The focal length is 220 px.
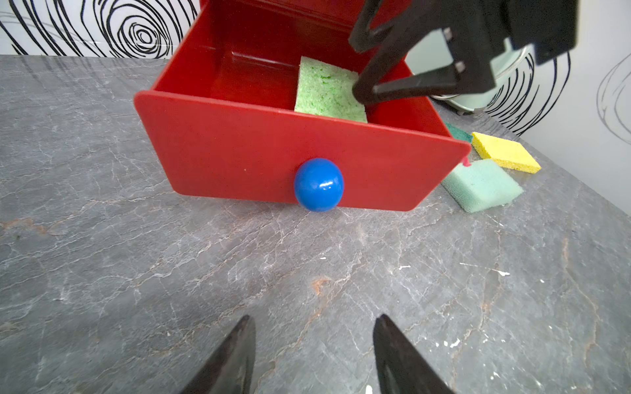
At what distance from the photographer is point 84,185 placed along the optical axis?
21.3 centimetres

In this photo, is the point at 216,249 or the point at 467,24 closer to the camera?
the point at 467,24

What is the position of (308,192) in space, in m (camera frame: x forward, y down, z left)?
(0.120, -0.003, 0.003)

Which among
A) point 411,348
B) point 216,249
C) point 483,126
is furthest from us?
point 483,126

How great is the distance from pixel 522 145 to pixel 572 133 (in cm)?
10.9

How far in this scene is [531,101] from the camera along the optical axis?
54.6cm

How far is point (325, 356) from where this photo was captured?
0.175 metres

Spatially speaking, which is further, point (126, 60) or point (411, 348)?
point (126, 60)

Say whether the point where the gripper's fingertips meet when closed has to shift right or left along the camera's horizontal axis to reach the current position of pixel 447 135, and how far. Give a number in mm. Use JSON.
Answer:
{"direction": "right", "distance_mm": 86}

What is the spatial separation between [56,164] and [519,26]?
378mm

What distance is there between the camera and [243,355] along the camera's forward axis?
0.079 metres

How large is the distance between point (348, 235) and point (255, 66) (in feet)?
0.703

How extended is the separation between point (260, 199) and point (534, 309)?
323 mm

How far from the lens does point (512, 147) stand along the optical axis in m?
0.454

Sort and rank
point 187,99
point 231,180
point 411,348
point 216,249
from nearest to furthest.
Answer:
point 411,348
point 187,99
point 231,180
point 216,249

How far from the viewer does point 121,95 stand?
30.1cm

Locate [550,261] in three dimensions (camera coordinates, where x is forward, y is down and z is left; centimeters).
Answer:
(30.0, 8.1, -32.3)

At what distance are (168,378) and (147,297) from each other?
5.7 centimetres

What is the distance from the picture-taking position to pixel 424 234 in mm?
276

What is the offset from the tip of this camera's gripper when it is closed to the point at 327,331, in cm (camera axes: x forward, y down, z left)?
(9.1, 5.4, -1.1)

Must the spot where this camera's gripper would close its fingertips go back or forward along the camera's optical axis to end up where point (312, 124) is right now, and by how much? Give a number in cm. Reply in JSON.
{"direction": "forward", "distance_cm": 1.8}

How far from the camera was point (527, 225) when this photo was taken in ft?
1.111

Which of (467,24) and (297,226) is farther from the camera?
(297,226)

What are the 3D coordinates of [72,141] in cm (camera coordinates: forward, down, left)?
(23.9, -5.8, 26.2)

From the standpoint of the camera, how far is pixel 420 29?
10.8cm

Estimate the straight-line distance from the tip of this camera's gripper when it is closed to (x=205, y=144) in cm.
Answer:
9.9

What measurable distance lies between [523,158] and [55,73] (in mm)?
782
